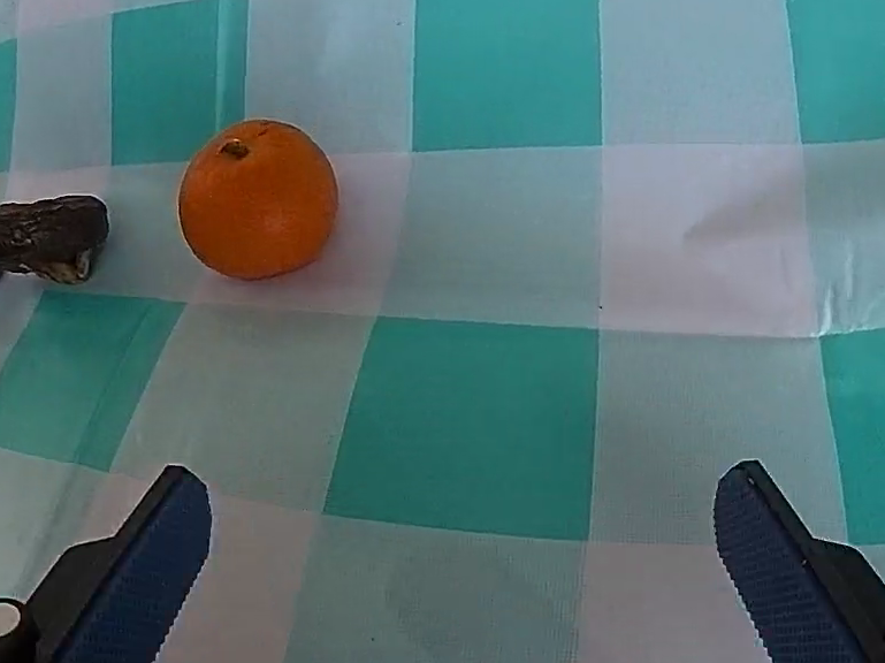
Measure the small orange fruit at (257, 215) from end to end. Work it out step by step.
Actual size: about 4.3 cm
Edge pixels: (257, 120), (257, 279)
Apparent size = 279 - 120 = 159 px
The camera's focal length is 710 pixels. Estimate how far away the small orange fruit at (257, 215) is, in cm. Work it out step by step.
Depth = focal length * actual size / apparent size = 710 * 4.3 / 159 = 19.2 cm
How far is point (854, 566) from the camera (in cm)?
7.9
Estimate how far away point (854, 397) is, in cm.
15.1
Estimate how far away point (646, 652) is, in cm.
12.0
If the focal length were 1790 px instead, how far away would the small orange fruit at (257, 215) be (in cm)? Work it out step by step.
Depth = focal length * actual size / apparent size = 1790 * 4.3 / 159 = 48.4 cm
